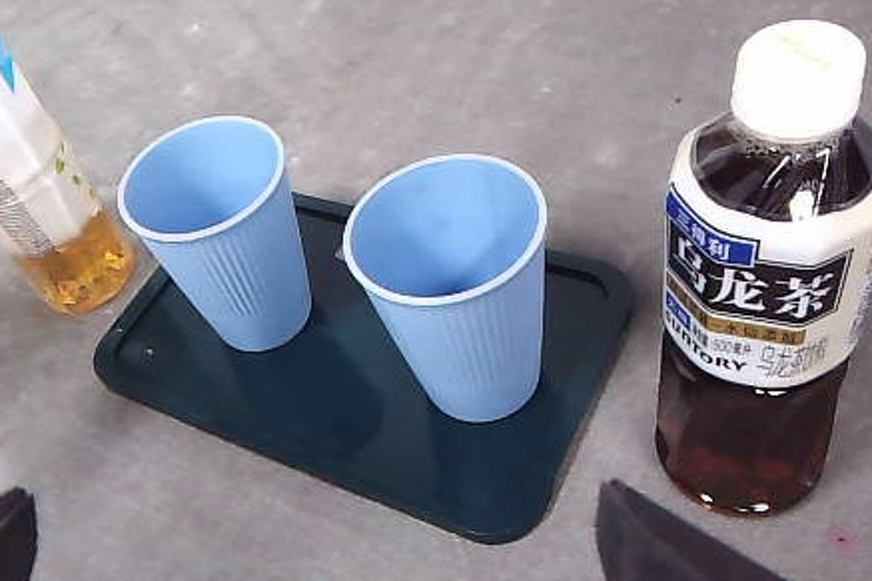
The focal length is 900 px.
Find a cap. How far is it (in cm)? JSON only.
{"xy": [799, 72], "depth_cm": 23.5}
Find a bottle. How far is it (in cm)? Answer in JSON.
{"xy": [785, 186], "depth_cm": 24.9}
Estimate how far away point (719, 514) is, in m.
0.379
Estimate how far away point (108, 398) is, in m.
0.499
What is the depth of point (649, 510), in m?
0.111
